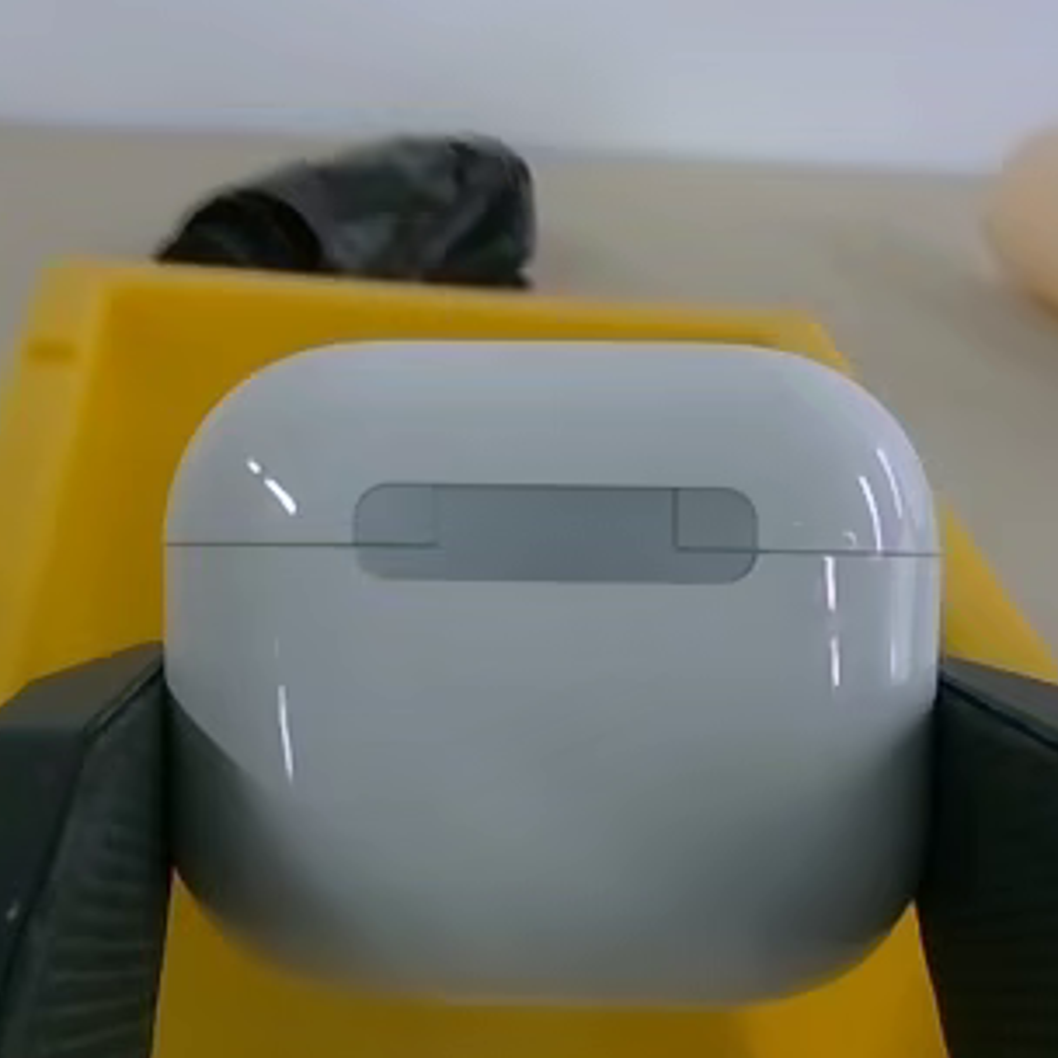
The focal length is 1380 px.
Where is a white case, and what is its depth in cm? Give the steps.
Location: (551, 656)
Edges: (165, 673), (937, 673)
Apparent size = 937 - 165 = 772 px
Physical size ≈ 5.0 cm
Distance from the camera = focal length · physical size / apparent size = 1380 · 5.0 / 772 = 8.9 cm
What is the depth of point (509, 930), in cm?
8.6
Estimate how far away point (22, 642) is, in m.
0.16
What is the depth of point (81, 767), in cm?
7.5
